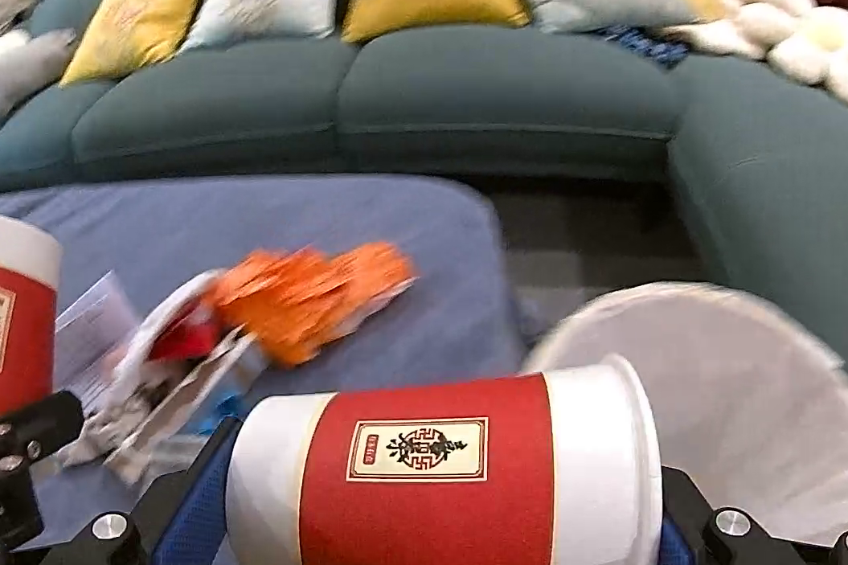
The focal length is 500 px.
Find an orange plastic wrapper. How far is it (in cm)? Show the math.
Location: (299, 302)
Edge pixels: (290, 254), (345, 334)
Apparent size = √((345 − 290)² + (334 − 254)²) = 97 px
Actual size ≈ 7.5 cm
Depth = focal length × actual size / apparent size = 500 × 7.5 / 97 = 38.7 cm
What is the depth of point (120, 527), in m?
0.069
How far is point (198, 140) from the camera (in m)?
0.967
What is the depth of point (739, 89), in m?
0.850
